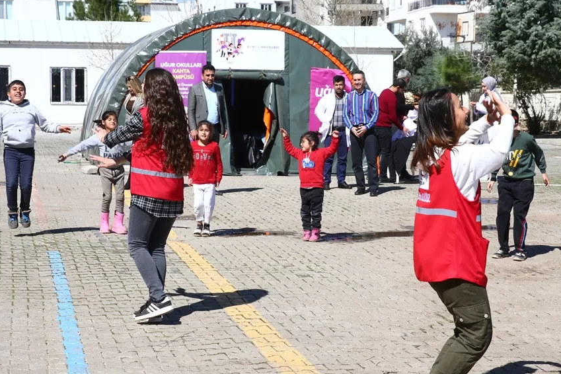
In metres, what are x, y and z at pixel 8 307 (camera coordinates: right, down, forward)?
(-2.18, 0.97, 7.51)

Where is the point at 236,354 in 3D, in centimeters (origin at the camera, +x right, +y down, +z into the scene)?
(-30, 112, 624)

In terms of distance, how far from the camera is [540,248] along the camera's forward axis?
35.0 ft

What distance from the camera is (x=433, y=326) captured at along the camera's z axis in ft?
23.3

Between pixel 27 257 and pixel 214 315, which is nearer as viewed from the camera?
pixel 214 315

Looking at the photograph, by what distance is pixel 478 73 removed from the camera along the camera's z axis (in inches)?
2034

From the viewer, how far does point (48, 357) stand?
20.0ft

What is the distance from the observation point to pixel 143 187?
7.02 metres

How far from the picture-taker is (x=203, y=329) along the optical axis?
6.92 meters

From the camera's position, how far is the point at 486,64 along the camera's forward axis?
51.7 m

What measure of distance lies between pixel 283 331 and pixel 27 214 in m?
5.45

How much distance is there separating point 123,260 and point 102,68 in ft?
100.0

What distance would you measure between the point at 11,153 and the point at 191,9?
4236cm

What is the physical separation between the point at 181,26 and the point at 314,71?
9.20 ft

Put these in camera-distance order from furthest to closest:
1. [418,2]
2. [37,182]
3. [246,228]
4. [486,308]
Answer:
[418,2] → [37,182] → [246,228] → [486,308]

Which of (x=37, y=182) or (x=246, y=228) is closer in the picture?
(x=246, y=228)

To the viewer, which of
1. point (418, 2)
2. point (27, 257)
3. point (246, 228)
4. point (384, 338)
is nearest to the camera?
point (384, 338)

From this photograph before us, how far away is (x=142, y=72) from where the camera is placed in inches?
722

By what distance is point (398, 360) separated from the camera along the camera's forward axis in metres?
6.16

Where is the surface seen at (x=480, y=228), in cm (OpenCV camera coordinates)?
(108, 23, 502)

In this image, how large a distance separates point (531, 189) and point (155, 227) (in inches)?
178

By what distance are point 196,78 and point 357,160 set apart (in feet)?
15.0
